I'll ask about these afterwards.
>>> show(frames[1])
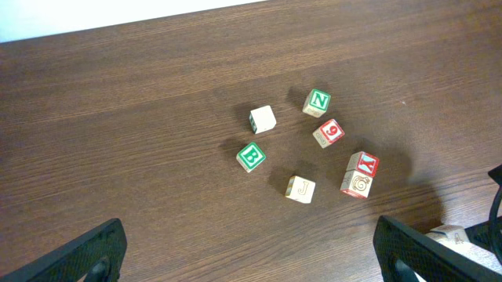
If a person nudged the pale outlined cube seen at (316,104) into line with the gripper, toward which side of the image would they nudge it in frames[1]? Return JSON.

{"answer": "left"}

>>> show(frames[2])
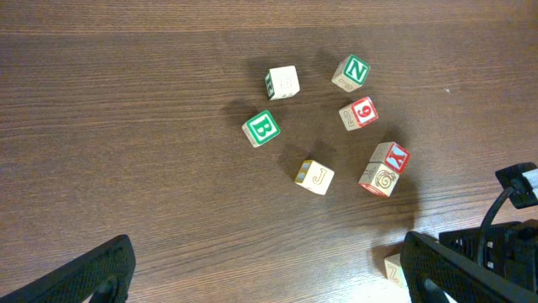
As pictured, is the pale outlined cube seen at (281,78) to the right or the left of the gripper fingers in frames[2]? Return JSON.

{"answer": "right"}

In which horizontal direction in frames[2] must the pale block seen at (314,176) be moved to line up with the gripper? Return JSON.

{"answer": "left"}

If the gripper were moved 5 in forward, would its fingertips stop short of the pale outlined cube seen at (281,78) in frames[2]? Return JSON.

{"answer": true}

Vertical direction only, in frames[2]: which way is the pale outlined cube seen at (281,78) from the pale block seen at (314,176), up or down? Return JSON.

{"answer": "up"}

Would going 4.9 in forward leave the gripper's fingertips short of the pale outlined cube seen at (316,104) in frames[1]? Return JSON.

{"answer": true}

